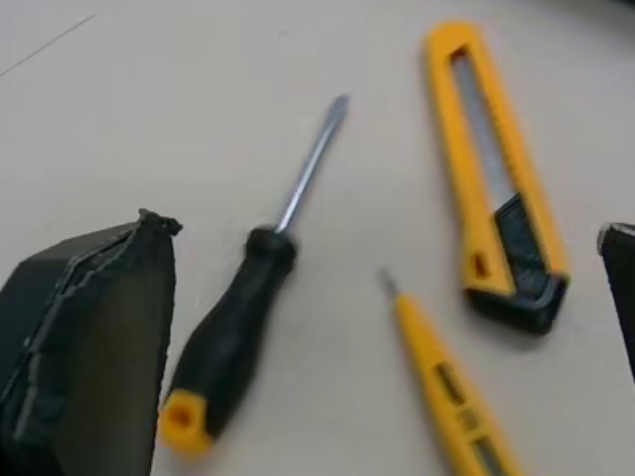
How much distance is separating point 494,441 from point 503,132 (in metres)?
0.131

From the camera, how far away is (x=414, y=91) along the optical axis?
298 millimetres

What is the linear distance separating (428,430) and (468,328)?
4.1cm

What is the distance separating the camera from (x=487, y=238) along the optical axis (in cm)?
23.6

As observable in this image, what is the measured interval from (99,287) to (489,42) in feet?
0.898

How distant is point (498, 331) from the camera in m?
0.217

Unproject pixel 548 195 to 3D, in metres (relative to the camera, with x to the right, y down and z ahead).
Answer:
(0.092, -0.017, 0.246)

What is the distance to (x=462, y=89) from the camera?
28.6 cm

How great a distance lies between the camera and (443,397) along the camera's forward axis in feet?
0.666

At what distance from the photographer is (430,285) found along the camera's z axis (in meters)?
0.236

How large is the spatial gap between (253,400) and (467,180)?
4.78 inches

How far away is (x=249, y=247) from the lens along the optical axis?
257 millimetres

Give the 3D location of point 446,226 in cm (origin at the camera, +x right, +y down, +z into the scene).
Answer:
(5.2, -0.4, 25.1)

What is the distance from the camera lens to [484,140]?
269 millimetres

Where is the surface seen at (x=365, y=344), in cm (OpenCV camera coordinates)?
(1.8, 3.9, 22.7)

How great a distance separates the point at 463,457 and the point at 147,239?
5.50 inches

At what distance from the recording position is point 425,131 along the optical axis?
0.928 feet

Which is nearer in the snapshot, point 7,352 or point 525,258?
point 7,352

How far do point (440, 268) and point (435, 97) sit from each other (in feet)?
0.287
